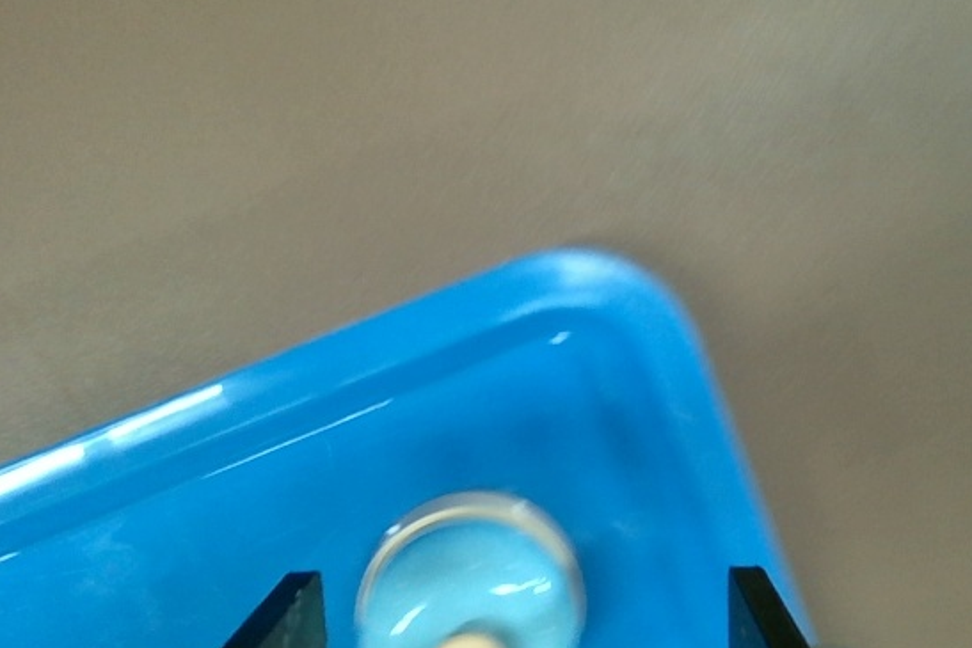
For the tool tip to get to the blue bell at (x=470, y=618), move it 1.4 centimeters to the left, 1.3 centimeters down and 0.6 centimeters forward.
